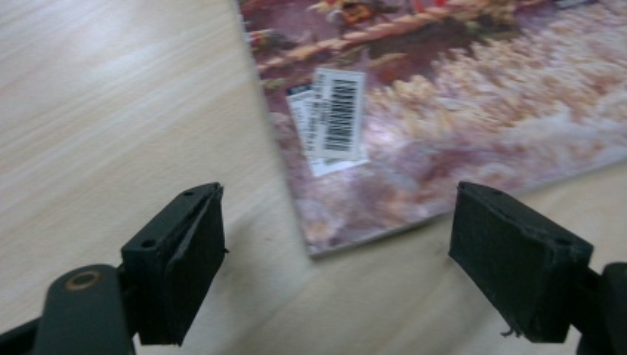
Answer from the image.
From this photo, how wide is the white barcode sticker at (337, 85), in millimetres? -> Around 20 mm across.
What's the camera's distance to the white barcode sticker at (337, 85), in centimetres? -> I'd estimate 13 cm.
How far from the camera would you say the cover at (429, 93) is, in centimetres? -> The depth is 12 cm.
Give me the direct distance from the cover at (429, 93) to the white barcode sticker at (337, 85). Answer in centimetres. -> They're about 4 cm apart.
